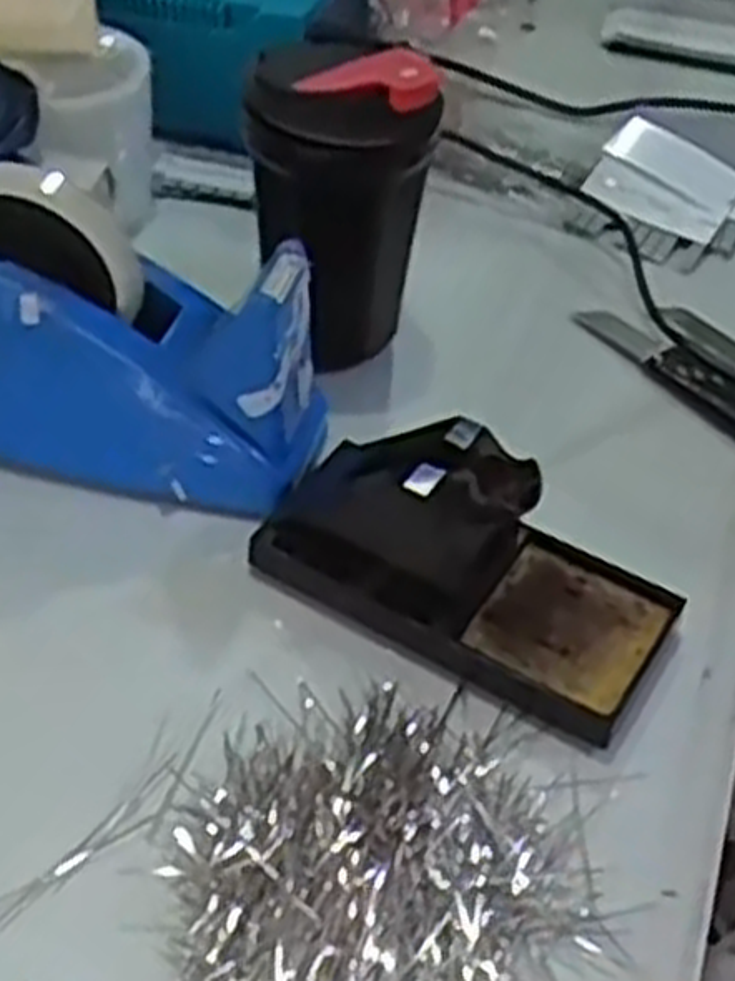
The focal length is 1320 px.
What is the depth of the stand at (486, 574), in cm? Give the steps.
Edge pixels: (300, 479), (652, 662)
True span ≈ 15.2 cm
Apparent span = sqrt((652 - 300)^2 + (662 - 479)^2) = 397 px
Distance from the camera = focal length * true span / apparent span = 1320 * 15.2 / 397 = 50.5 cm
